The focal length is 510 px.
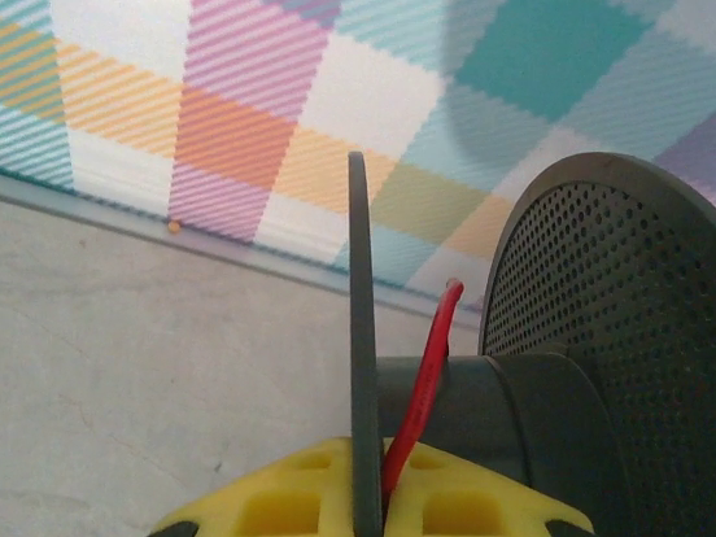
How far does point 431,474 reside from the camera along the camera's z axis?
7.5 centimetres

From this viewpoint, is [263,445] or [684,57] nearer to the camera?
[684,57]

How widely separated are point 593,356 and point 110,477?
1.251 ft

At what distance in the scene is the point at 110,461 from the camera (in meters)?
0.391

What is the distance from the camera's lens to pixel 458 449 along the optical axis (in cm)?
11.9

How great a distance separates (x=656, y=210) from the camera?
106 mm

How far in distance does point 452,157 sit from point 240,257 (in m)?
0.242

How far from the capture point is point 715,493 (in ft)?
0.301

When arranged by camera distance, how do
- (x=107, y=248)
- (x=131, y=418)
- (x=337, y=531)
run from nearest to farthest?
(x=337, y=531) < (x=131, y=418) < (x=107, y=248)

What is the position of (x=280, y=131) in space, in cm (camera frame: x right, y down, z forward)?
(-6.1, -10.9, 40.7)

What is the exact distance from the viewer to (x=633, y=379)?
11.4cm

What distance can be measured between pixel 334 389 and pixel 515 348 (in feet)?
1.065

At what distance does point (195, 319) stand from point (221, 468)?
13.3 centimetres

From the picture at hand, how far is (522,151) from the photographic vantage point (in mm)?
398

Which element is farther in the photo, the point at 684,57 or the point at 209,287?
the point at 209,287

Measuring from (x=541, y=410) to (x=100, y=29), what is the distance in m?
0.368

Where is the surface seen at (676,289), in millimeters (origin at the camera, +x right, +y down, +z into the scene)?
(64, 4, 101)

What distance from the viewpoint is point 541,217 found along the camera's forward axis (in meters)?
0.159

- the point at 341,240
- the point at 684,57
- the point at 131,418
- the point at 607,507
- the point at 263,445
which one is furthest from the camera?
the point at 341,240

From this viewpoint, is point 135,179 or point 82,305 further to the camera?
point 135,179

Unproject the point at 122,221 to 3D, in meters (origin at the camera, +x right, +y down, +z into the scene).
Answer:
(-0.230, -0.046, 0.500)

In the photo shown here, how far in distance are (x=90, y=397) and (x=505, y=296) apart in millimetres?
357

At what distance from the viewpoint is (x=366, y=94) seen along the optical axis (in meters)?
0.368
